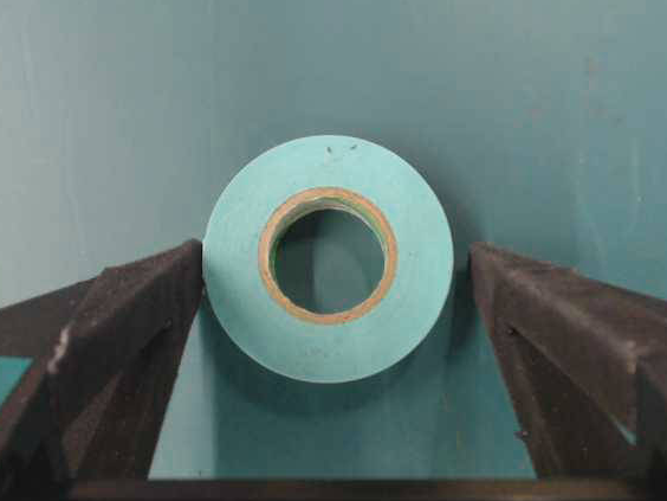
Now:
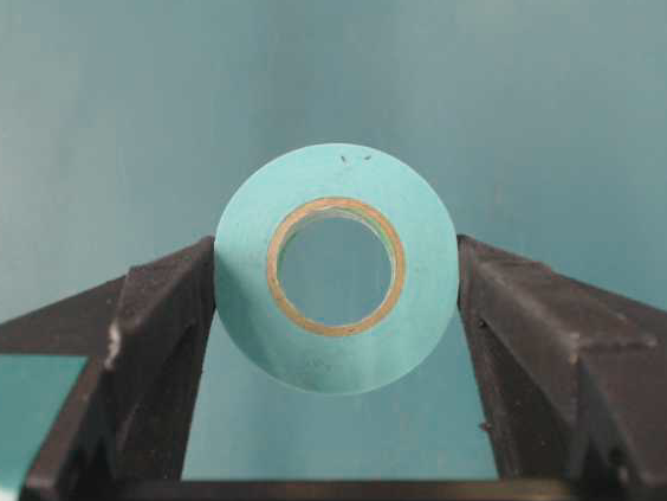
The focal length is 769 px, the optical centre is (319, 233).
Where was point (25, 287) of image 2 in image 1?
out of view
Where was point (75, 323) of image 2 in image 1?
on the gripper
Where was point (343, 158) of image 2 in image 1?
moved
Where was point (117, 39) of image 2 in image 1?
out of view
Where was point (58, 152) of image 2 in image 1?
out of view
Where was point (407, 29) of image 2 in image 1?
out of view
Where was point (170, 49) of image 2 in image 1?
out of view
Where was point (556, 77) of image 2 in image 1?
out of view
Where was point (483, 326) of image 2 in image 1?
on the gripper
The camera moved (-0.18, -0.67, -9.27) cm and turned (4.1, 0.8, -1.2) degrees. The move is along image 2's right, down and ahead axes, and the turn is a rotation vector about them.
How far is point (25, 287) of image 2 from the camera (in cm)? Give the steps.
Match in image 1: out of view, so can't triangulate
Depth by eye ~ 27.4 cm
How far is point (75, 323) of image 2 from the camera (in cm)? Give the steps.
Match in image 1: it moves with the camera, so can't triangulate
Depth by eye ~ 10.0 cm
